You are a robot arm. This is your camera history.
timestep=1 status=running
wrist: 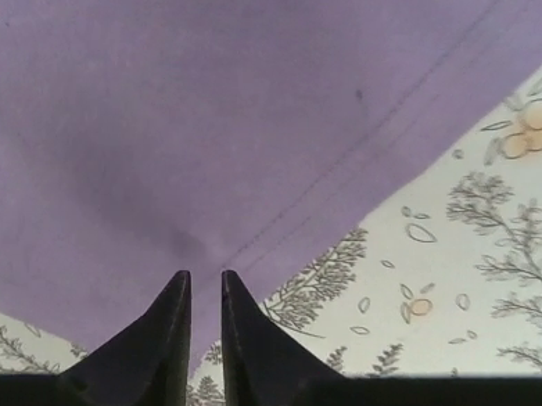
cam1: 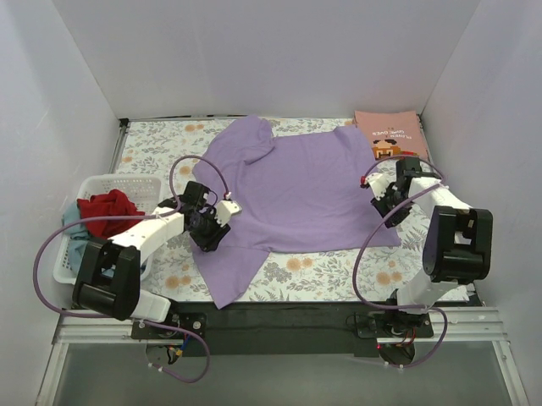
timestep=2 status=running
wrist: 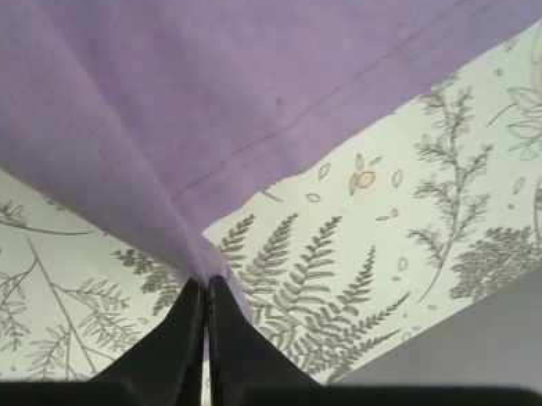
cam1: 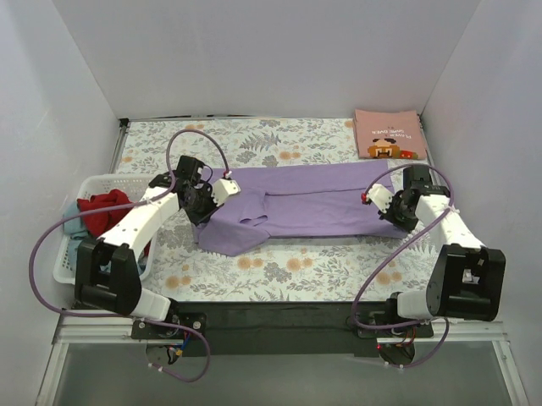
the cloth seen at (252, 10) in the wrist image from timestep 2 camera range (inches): 6.3
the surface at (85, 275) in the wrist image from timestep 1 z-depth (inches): 6.5
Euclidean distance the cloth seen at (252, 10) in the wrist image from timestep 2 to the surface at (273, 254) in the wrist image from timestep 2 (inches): 4.0
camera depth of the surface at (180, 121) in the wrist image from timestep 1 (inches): 5.4
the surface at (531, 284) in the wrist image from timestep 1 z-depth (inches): 7.4
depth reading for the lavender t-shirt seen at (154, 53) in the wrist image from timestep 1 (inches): 5.0
